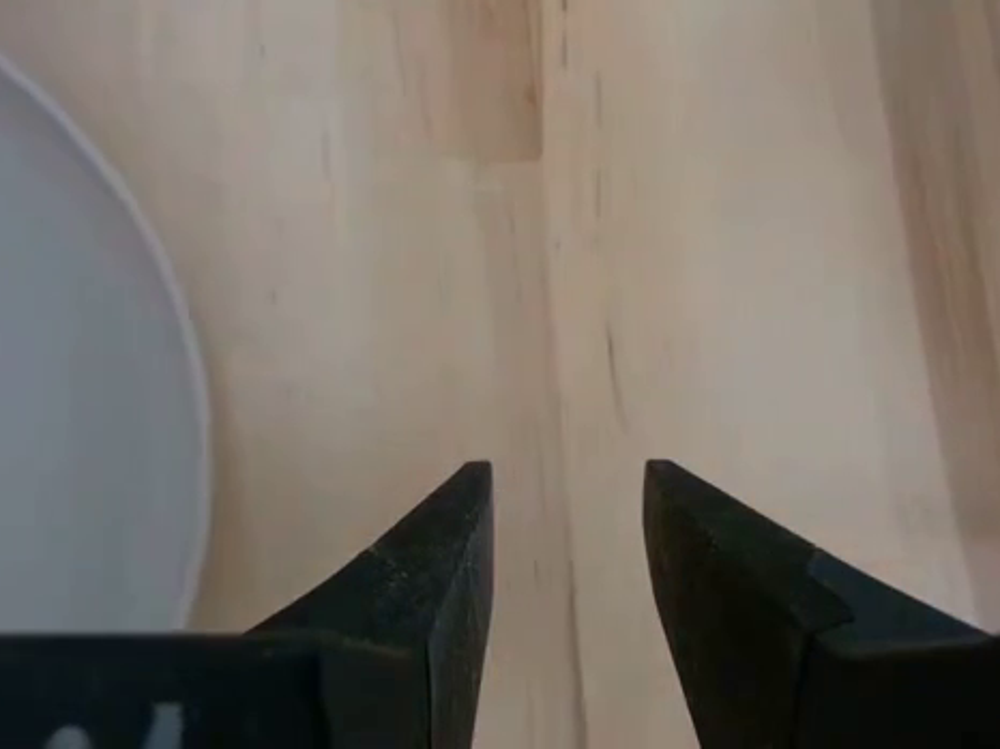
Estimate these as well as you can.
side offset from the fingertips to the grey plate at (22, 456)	left by 105 millimetres
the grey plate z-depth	132 millimetres
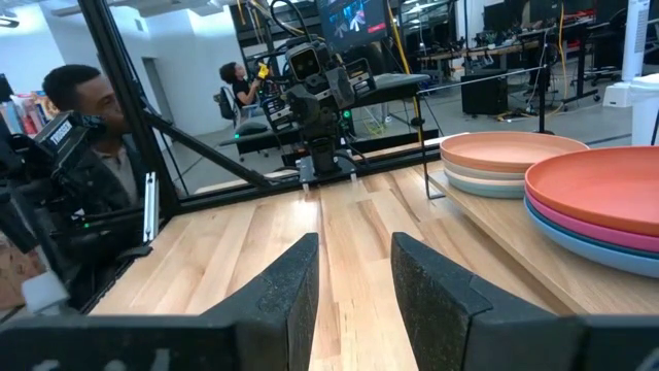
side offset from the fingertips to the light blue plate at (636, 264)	right by 211 millimetres
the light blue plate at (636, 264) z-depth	239 millimetres
